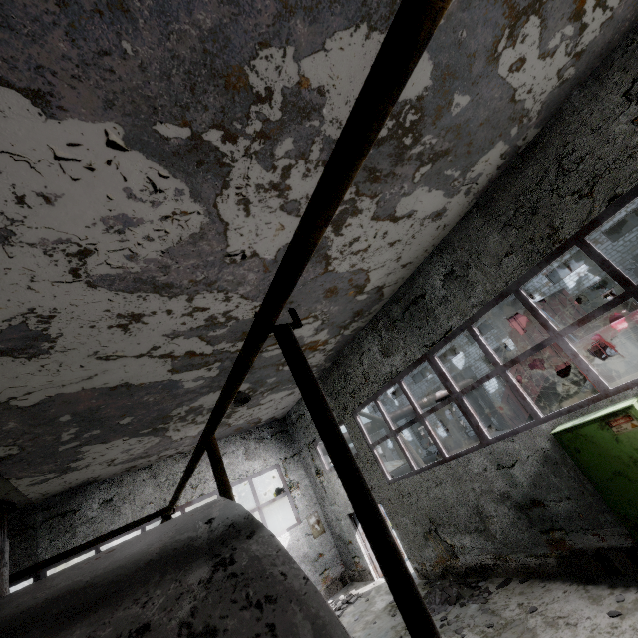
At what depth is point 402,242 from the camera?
22.3 ft

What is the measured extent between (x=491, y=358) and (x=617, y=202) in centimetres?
343

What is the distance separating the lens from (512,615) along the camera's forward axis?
19.7 feet

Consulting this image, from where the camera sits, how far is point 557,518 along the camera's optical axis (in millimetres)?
6266

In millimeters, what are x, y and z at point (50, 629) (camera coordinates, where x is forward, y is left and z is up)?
(1063, 896, -1035)

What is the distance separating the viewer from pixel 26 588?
1.41 metres

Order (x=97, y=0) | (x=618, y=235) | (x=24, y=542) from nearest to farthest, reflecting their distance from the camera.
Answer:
(x=97, y=0) → (x=24, y=542) → (x=618, y=235)

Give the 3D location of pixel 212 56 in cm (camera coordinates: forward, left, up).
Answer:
(278, 93, 229)

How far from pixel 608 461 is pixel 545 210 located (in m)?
4.33

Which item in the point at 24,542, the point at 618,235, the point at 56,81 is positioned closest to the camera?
the point at 56,81

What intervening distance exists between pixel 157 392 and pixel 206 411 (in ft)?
9.18

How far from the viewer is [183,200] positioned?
12.4 feet

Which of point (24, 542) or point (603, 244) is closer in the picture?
point (24, 542)

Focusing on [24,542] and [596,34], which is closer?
[596,34]

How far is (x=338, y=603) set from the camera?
10.7 m

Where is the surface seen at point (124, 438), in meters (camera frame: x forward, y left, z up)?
(8.86, 5.41, -3.31)

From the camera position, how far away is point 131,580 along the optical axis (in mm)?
1232

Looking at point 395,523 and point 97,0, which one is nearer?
point 97,0

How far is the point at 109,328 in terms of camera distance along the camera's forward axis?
5.01m

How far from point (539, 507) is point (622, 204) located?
585 cm

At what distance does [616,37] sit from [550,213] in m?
2.48

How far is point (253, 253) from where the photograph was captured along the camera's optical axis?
5059 millimetres

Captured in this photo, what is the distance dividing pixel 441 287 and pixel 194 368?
6.10 metres
